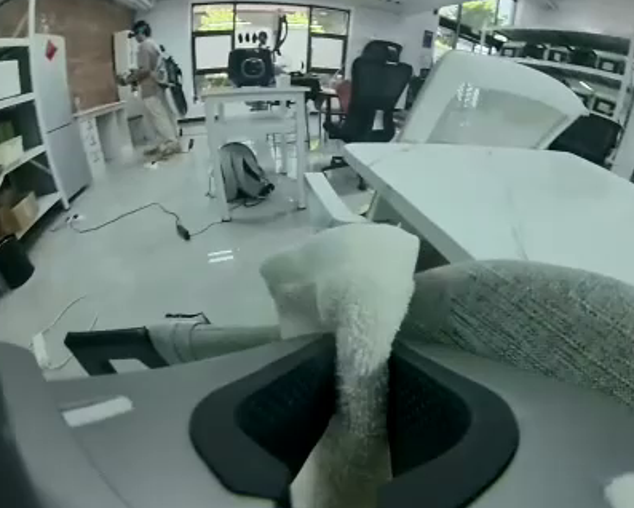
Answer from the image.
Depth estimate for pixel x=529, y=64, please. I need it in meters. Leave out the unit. 1.56
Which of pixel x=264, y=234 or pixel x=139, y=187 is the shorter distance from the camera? pixel x=264, y=234
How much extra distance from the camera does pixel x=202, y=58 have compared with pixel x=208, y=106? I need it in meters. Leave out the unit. 3.03
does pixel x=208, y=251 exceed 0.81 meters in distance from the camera Yes.
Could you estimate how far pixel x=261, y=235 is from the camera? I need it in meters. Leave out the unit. 1.42
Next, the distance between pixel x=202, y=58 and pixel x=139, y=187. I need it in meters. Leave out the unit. 4.26
